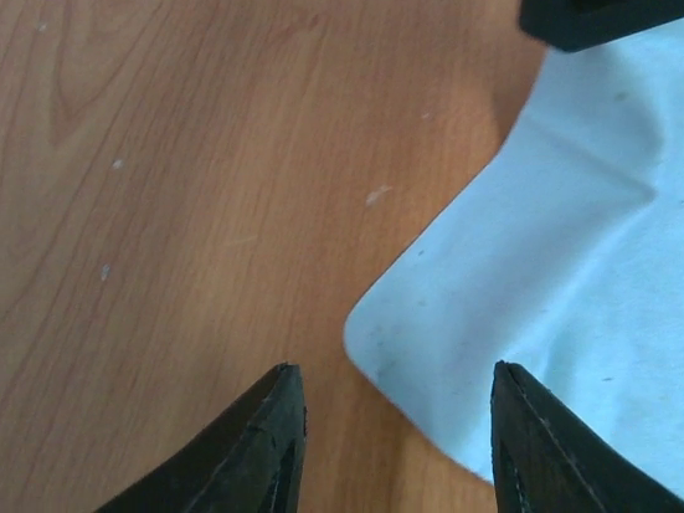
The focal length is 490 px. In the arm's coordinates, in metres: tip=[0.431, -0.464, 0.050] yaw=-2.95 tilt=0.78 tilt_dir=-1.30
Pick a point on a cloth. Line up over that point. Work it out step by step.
Cloth: pixel (612, 258)
Spot straight below the gripper: (408, 393)
Error right in the image ≈ 0.058 m
Error up in the image ≈ 0.035 m
Image right, in the arm's axes = (cos(yaw), sin(yaw)) = (cos(-2.95), sin(-2.95)) = (-0.982, -0.190)
Image up, in the arm's axes = (-sin(yaw), cos(yaw)) = (0.190, -0.982)
Move = error right × image right + error up × image up = 0.058 × (-0.982, -0.190) + 0.035 × (0.190, -0.982) = (-0.050, -0.045) m
Target = tip + move = (0.431, -0.464) + (-0.050, -0.045) = (0.381, -0.509) m
Length of the move = √((-0.050)² + (-0.045)²) = 0.067 m
Lined up before moving (within 0.02 m)? 0.067 ≥ 0.02, so no
